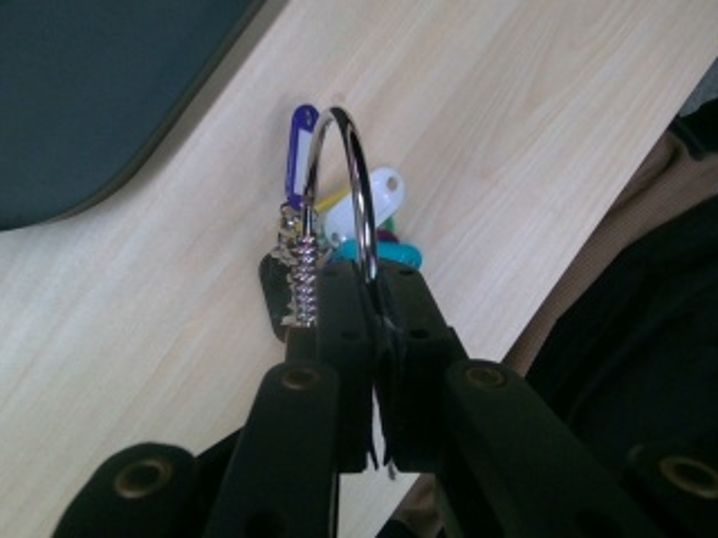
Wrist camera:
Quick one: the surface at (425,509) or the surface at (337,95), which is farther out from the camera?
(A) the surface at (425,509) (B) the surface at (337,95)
A

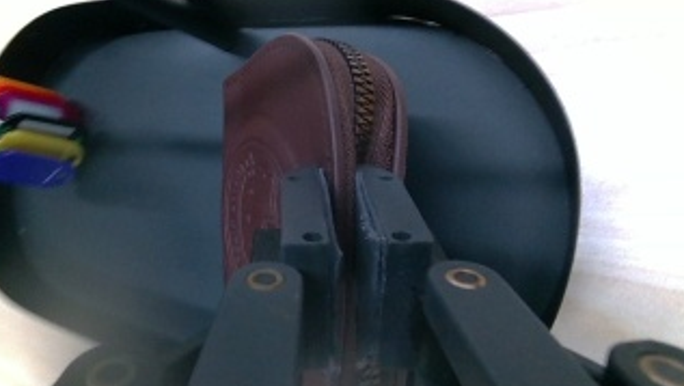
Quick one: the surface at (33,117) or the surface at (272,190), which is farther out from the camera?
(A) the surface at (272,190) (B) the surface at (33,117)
B

